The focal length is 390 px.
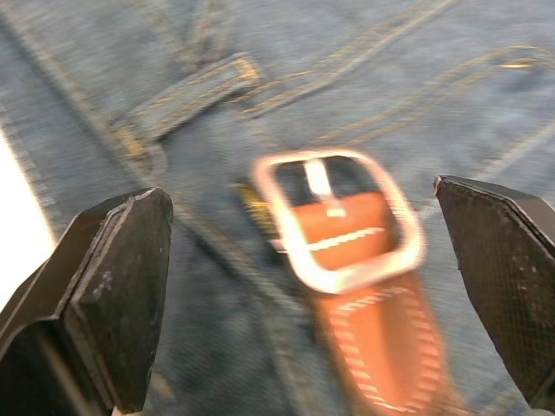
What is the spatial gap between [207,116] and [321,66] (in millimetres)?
57

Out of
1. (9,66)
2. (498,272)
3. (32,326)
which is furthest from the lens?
(9,66)

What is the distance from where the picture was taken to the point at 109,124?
13.7cm

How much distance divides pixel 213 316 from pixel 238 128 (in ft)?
0.220

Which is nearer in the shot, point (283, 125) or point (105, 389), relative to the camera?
point (105, 389)

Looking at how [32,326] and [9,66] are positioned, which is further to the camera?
[9,66]

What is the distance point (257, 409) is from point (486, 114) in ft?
0.487

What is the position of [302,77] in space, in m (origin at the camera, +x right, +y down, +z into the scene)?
(0.010, -0.054, 0.160)

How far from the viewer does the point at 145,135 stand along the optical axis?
0.446 feet

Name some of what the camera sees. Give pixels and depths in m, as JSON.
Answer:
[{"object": "silver buckle", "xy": [340, 220], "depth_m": 0.121}]

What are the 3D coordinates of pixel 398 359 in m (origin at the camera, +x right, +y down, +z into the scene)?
(0.033, 0.042, 0.109)

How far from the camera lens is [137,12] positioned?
15.9 centimetres

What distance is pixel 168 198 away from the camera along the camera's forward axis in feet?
0.327

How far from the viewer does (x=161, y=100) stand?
0.466ft

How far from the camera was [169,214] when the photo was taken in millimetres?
99

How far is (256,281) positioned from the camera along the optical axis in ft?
0.390

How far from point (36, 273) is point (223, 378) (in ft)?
0.210

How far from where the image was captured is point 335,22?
0.583ft
